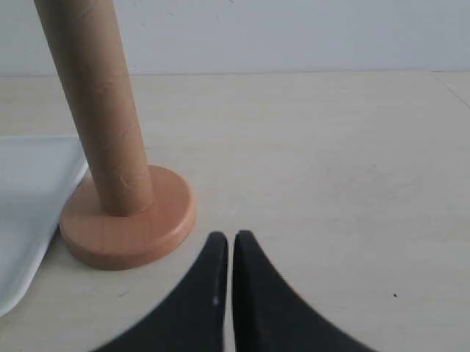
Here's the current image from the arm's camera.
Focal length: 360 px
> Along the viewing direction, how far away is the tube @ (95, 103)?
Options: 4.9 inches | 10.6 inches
10.6 inches
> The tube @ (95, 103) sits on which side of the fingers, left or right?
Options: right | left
left
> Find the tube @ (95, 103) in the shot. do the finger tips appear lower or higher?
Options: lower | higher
lower
